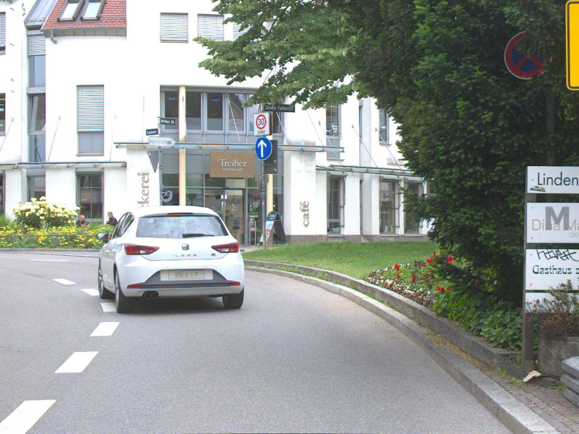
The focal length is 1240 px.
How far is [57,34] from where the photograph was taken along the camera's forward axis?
48.4 m

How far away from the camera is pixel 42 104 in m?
49.6

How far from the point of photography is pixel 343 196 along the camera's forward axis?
52.0 m

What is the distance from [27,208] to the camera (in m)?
41.5

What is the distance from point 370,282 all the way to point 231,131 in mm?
30591

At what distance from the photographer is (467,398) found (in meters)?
9.35

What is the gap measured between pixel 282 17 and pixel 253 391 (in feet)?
53.3

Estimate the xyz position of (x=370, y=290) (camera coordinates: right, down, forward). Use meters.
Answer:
(1.21, 1.08, 18.46)

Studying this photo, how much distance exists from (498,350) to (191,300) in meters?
6.44

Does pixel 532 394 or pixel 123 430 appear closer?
pixel 123 430

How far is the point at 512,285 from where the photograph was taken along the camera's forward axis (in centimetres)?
1214

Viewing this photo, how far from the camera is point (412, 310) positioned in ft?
49.6

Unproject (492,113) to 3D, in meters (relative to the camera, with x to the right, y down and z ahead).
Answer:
(1.73, -0.88, 10.58)

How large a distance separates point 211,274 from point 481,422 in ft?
26.1

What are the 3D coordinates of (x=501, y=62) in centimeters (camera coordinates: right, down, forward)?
(190, -138, 1115)

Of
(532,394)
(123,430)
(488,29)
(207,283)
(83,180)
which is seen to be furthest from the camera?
(83,180)

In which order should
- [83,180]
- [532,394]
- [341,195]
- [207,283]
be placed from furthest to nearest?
1. [341,195]
2. [83,180]
3. [207,283]
4. [532,394]

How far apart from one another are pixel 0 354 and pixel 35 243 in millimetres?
26433

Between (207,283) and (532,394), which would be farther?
(207,283)

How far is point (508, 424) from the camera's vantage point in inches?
325

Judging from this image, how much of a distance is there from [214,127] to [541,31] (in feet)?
132

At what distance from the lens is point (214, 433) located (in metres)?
8.13

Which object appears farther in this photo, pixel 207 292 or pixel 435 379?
pixel 207 292
